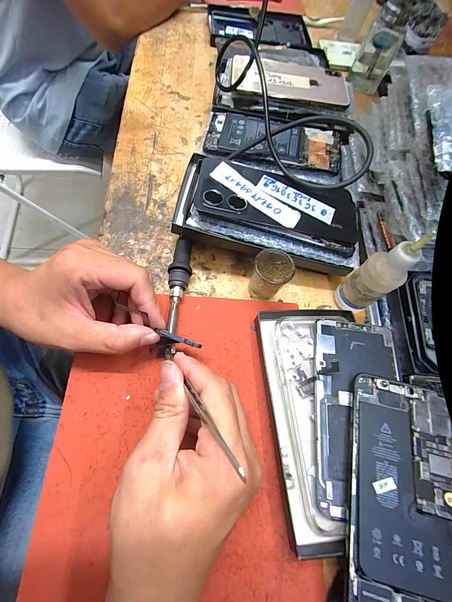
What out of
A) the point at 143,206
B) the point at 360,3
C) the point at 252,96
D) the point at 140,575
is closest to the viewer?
the point at 140,575

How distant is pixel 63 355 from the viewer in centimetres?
33.9

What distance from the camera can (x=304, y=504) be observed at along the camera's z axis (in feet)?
0.657

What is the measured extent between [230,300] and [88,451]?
0.566ft

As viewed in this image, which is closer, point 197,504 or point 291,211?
point 197,504

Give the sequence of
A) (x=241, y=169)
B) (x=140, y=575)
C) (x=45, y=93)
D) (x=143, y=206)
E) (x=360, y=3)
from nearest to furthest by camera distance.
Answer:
1. (x=140, y=575)
2. (x=241, y=169)
3. (x=143, y=206)
4. (x=360, y=3)
5. (x=45, y=93)

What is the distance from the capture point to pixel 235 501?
13.9 cm

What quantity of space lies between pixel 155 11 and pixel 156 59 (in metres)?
0.087

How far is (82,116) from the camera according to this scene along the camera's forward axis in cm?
58.3

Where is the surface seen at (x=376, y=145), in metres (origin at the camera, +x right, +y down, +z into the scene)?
(0.165, -0.171, 0.304)

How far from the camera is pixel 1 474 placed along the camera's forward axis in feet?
0.899

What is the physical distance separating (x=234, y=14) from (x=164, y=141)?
31.8 centimetres

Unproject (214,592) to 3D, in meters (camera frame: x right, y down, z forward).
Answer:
(-0.008, 0.197, 0.184)

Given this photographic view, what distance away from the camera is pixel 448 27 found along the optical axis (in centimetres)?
43.5

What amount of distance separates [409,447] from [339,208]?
21.6 cm

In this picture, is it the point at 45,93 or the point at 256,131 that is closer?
the point at 256,131

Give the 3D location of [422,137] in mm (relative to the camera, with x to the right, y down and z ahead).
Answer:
(165, -138, 234)

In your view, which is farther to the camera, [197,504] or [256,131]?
[256,131]

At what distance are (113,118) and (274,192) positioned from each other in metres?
0.502

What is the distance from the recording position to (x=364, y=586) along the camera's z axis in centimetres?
16.8

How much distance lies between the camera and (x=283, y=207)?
0.868 feet

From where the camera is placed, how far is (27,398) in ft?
1.116

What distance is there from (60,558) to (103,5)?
0.635m
